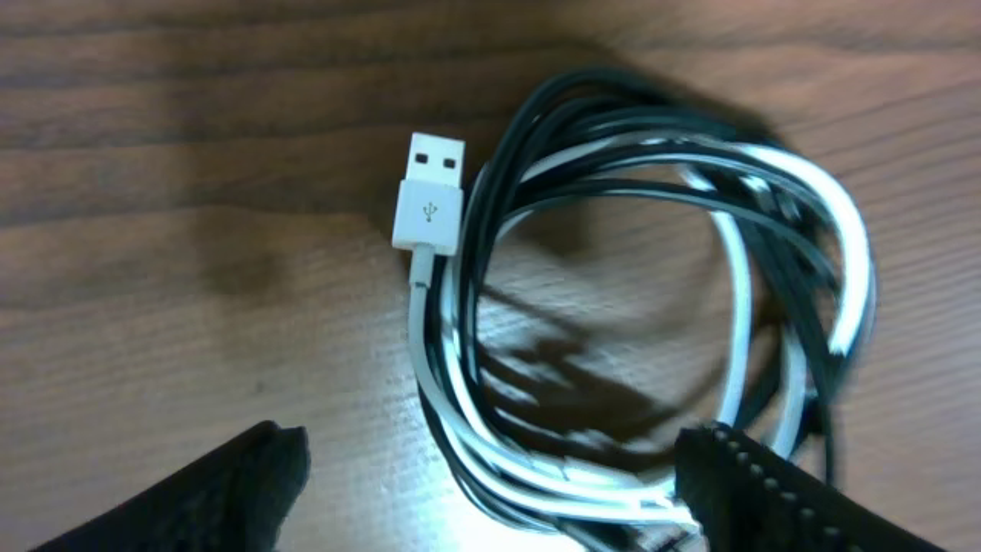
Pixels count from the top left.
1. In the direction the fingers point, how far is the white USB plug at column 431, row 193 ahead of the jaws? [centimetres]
3.0 cm.
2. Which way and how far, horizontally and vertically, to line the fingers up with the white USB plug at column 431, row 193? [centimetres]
Left: 1.2 cm / up: 4.2 cm.
